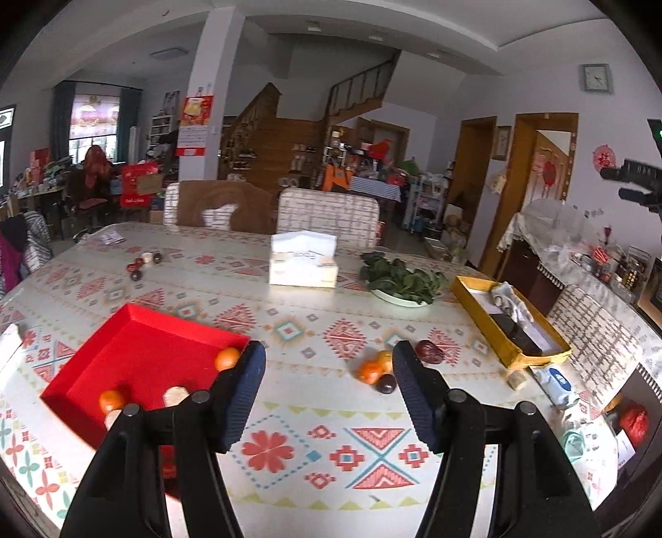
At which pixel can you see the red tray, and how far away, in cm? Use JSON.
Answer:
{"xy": [137, 352], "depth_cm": 27.8}

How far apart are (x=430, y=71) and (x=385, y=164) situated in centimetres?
222.0

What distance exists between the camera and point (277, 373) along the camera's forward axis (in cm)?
31.8

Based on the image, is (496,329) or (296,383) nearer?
(296,383)

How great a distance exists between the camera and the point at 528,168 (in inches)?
81.40

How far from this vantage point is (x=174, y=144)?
211.8cm

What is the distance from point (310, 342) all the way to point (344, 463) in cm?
19.8

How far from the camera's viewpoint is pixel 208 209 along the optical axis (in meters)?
0.91

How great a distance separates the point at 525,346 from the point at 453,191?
3809 mm

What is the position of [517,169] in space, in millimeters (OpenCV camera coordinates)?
(2126, -1234, 2106)

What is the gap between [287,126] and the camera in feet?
12.51

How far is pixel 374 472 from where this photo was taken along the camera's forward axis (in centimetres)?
20.9

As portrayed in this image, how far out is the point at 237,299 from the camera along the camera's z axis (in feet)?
1.48

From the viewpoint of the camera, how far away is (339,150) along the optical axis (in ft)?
8.85

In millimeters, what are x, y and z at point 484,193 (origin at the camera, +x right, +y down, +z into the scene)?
(1970, -1093, 2682)

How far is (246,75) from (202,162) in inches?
135.34

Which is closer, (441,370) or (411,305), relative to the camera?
(441,370)

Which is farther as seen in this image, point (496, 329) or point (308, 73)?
point (308, 73)
